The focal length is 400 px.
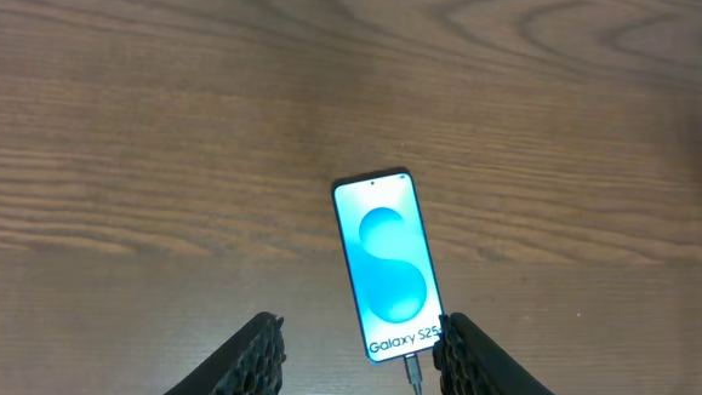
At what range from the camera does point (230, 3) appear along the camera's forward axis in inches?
14.34

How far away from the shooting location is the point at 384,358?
1.109 ft

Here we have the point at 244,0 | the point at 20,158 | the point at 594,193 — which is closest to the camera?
the point at 20,158

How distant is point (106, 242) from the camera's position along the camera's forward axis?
1.056 ft

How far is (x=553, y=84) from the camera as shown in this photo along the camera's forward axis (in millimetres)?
406

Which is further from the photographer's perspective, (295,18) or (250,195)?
(295,18)

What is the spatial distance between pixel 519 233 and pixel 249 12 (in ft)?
1.085

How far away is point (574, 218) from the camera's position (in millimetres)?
390

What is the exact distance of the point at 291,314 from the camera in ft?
1.105

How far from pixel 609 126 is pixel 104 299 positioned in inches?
19.92

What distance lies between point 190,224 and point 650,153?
469 millimetres

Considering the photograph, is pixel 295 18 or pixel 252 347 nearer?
pixel 252 347

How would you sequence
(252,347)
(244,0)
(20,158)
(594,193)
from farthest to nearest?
1. (594,193)
2. (244,0)
3. (20,158)
4. (252,347)

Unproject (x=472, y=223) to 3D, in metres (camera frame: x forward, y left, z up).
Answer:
(0.372, -0.115, -0.025)

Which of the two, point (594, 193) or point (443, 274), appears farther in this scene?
point (594, 193)

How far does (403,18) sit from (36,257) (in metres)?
0.384

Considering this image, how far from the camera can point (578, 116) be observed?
15.98 inches

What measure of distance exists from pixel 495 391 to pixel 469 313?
0.320m

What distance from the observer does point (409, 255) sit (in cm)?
35.0

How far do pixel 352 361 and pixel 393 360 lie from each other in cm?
3.7

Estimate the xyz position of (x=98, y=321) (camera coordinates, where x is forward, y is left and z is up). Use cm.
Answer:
(31.4, 20.1, -9.9)

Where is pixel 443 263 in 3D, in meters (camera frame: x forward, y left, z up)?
(0.363, -0.085, -0.061)

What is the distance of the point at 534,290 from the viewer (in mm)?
373
